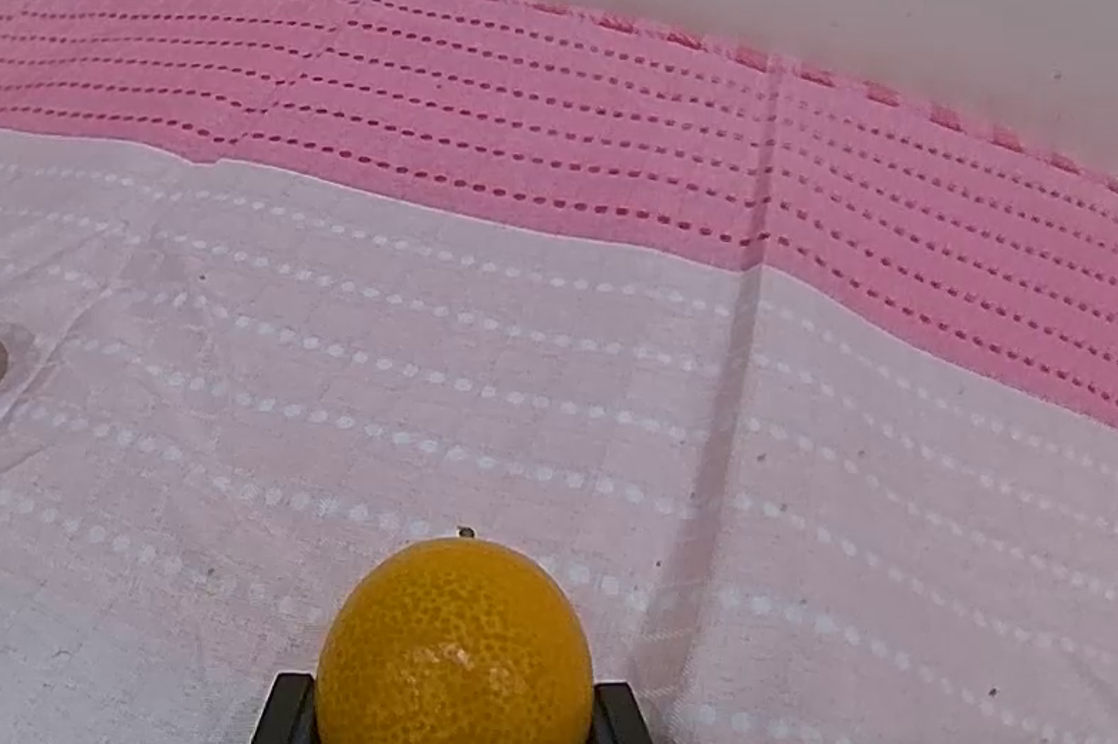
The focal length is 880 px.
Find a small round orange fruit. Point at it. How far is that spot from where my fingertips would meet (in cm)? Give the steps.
Where the fingertips would meet: at (458, 724), depth ≈ 12.9 cm
Small round orange fruit: at (455, 691), depth ≈ 10.0 cm
Ahead = object depth - fingertip depth = 10.0 - 12.9 = -2.9 cm
Right of the fingertips ≈ -0.1 cm
Down from the fingertips ≈ -1.2 cm
Straight-line distance = √(ahead² + right² + down²) = √((-2.9)² + (-0.1)² + (-1.2)²) = 3.1 cm
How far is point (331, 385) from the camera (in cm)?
17.1
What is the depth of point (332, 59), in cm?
26.4
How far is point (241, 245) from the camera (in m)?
0.200
